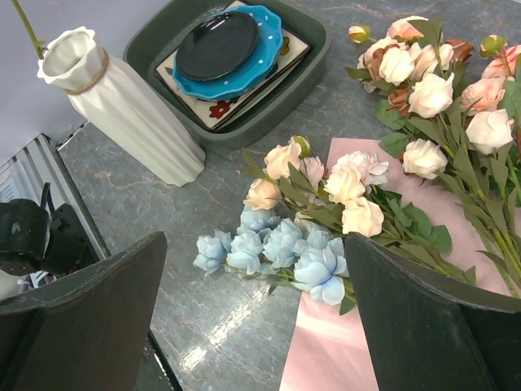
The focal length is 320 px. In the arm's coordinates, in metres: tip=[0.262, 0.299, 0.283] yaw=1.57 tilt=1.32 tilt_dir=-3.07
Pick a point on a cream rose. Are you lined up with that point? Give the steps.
Cream rose: at (489, 130)
Spot straight below the gripper: (313, 298)
Gap right in the picture ≈ 0.195 m
Gap up in the picture ≈ 0.149 m
Picture right, in the arm's axes = (cos(yaw), sin(yaw)) = (cos(1.57), sin(1.57)) = (0.001, 1.000)
Picture up, in the arm's axes = (-sin(yaw), cos(yaw)) = (-1.000, 0.001)
Move = gap right × picture right + gap up × picture up = 0.195 × (0.001, 1.000) + 0.149 × (-1.000, 0.001) = (-0.149, 0.195) m
New position = tip + move = (0.262, 0.299) + (-0.149, 0.195) = (0.113, 0.494) m
Length of the move = √((-0.149)² + 0.195²) = 0.245 m
Lined up (within 0.02 m)? 0.245 ≥ 0.02, so no
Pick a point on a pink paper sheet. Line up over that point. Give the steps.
Pink paper sheet: at (328, 356)
Spot straight below the gripper: (313, 298)
Gap right in the picture ≈ 0.005 m
Gap up in the picture ≈ -0.055 m
Picture right, in the arm's axes = (cos(yaw), sin(yaw)) = (cos(1.57), sin(1.57)) = (0.001, 1.000)
Picture up, in the arm's axes = (-sin(yaw), cos(yaw)) = (-1.000, 0.001)
Move = gap right × picture right + gap up × picture up = 0.005 × (0.001, 1.000) + (-0.055) × (-1.000, 0.001) = (0.055, 0.005) m
New position = tip + move = (0.262, 0.299) + (0.055, 0.005) = (0.317, 0.304) m
Length of the move = √(0.055² + 0.005²) = 0.055 m
Already lined up (within 0.02 m)? 0.055 ≥ 0.02, so no
